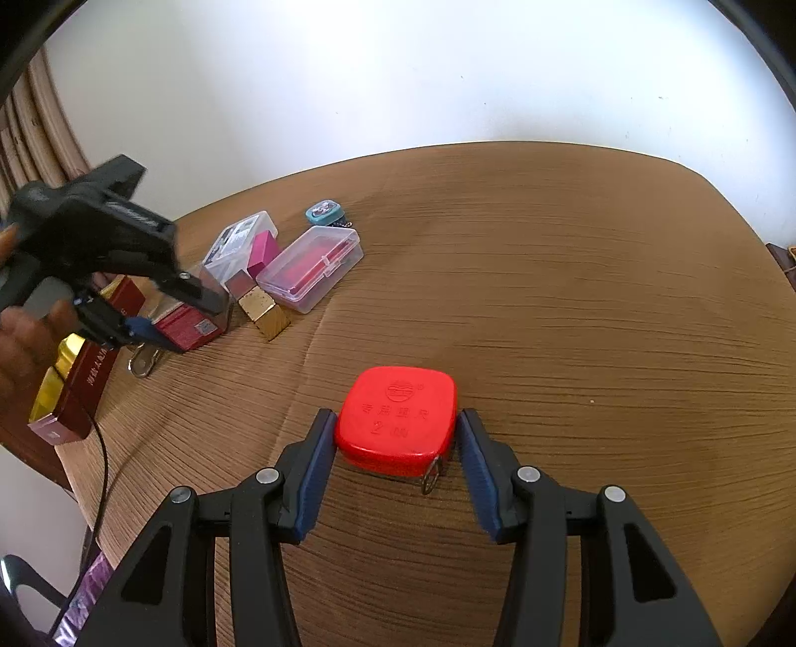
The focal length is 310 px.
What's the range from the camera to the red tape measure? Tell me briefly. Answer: Maybe 11.4 centimeters.
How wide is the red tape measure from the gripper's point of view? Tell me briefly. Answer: Probably around 4.5 centimeters.
